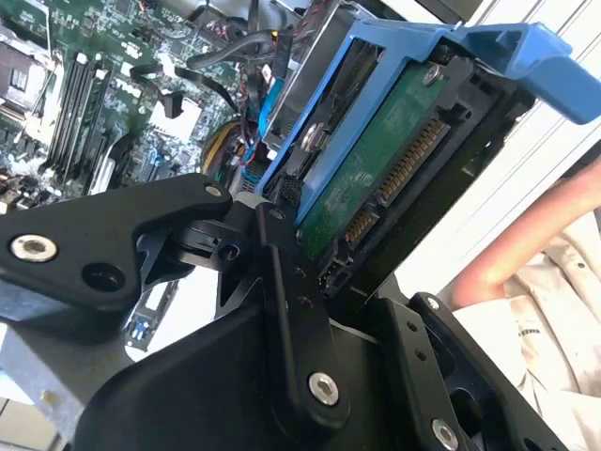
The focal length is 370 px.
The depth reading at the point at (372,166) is 103 millimeters.
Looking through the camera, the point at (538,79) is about 71 millimeters away.
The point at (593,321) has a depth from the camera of 671 millimeters.
